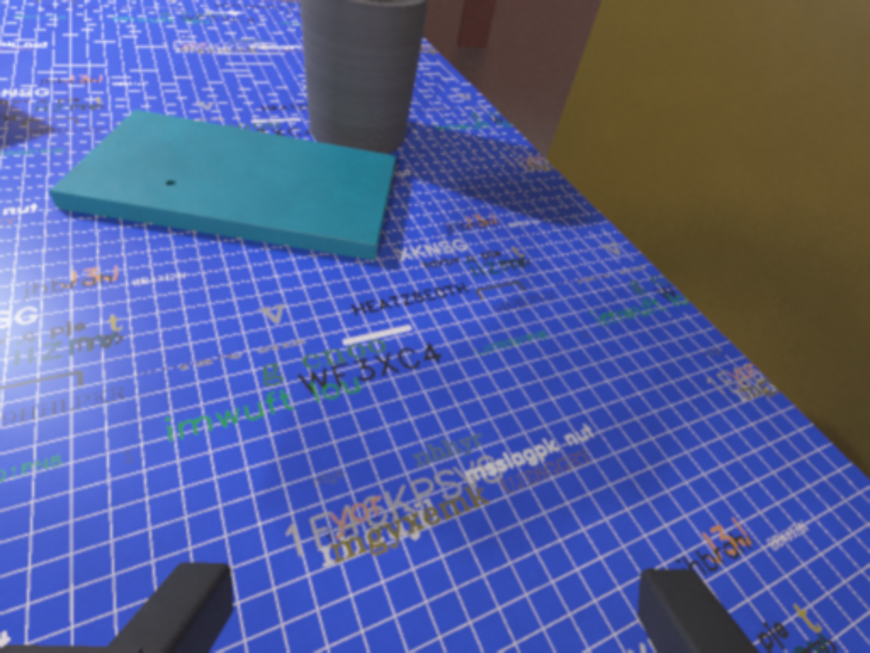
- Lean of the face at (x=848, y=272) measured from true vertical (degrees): 0
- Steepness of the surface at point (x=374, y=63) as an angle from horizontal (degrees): 88
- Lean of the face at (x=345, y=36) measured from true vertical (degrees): 2
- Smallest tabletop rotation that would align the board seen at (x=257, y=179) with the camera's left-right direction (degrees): 3
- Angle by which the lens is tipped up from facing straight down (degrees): 43
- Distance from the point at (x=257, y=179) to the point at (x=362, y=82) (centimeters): 8.5
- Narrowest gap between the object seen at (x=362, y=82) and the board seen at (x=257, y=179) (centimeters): 0.8
